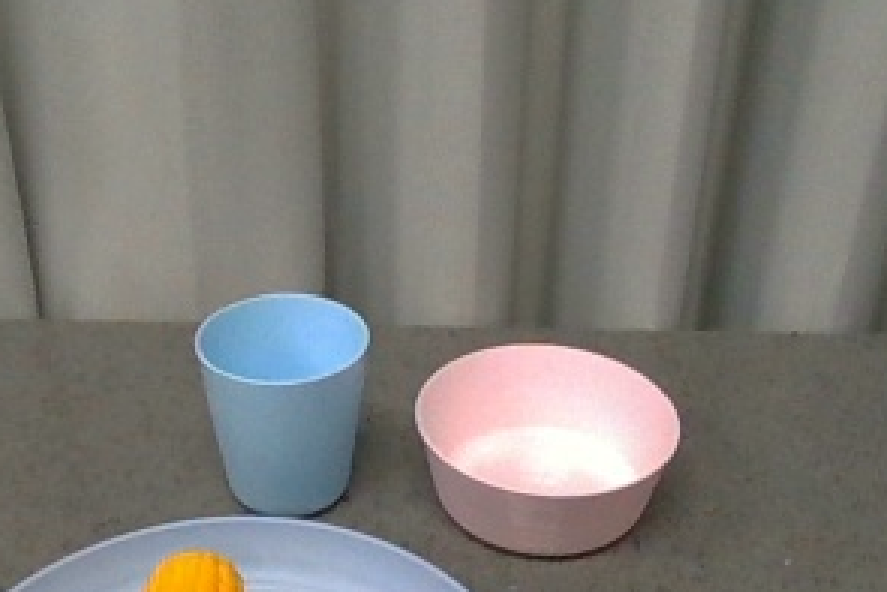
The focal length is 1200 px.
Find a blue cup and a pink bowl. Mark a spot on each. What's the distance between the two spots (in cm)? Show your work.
Blue cup: pixel (281, 356), depth ~ 56.9 cm
Pink bowl: pixel (548, 437), depth ~ 59.5 cm
Difference in the image plane ~ 13.7 cm
Depth difference = 59.5 - 56.9 = 2.6 cm
Straight-line distance = sqrt(difference in the image plane**2 + depth difference**2) = sqrt(13.7**2 + 2.6**2) = 13.9 cm
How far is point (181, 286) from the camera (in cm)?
70.4
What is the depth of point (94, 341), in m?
0.690
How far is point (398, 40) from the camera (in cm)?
63.7
